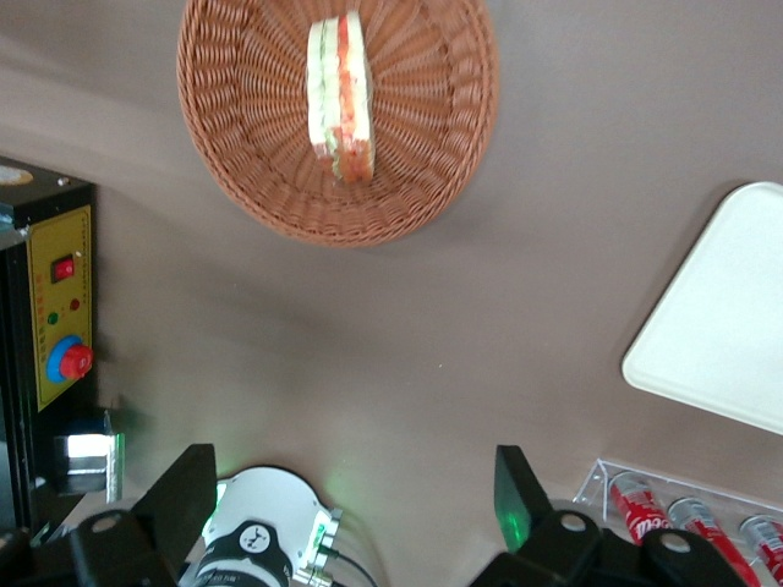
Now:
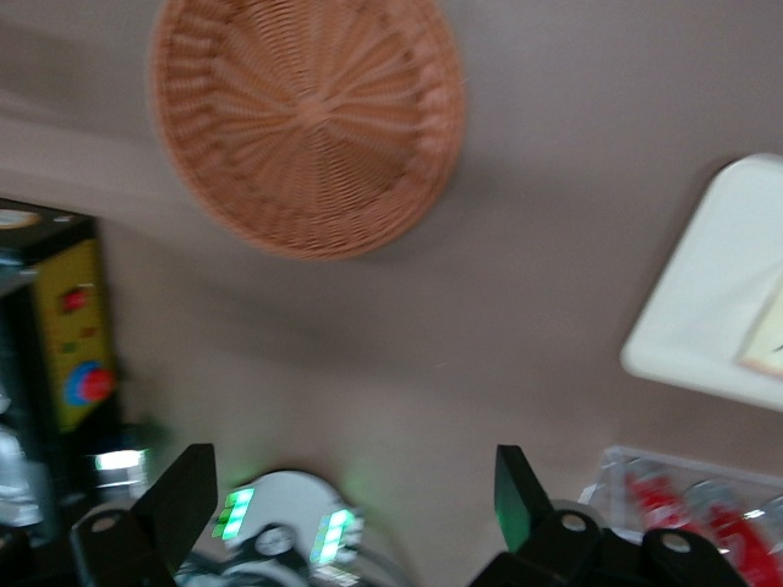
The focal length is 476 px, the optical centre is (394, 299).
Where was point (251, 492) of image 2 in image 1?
[229, 487]
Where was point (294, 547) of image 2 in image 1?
[272, 546]
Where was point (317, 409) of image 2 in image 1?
[308, 403]
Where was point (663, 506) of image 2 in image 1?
[647, 520]
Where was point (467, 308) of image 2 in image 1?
[474, 310]
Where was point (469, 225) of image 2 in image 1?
[484, 225]
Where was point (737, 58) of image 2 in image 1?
[756, 85]
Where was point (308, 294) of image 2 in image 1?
[313, 282]
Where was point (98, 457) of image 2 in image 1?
[67, 440]
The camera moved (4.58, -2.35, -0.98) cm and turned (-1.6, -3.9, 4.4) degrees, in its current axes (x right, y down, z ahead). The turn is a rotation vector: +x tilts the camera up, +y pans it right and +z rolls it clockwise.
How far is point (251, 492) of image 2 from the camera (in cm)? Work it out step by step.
Match in image 1: (229, 487)
Lens distortion: small
With the camera's turn undone = (229, 487) rotated by (1.6, 3.9, -4.4) degrees = (280, 479)
Shift in x = 280 − 251 = 29 px
Pixels from centre = 280 − 394 = -114 px
Depth = (focal length × move right − pixels from centre × move ahead) / shift = (476 × 4.58 − (-114) × (-0.98)) / 29 = (2180.08 − 111.72) / 29 = 2068.36 / 29 = 71.3 cm
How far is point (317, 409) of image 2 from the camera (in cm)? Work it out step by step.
Match in image 1: (308, 403)
Lens distortion: small
With the camera's turn undone = (308, 403) rotated by (1.6, 3.9, -4.4) degrees = (349, 393)
Shift in x = 349 − 317 = 32 px
Pixels from centre = 349 − 394 = -45 px
Depth = (focal length × move right − pixels from centre × move ahead) / shift = (476 × 4.58 − (-45) × (-0.98)) / 32 = (2180.08 − 44.1) / 32 = 2135.98 / 32 = 66.7 cm
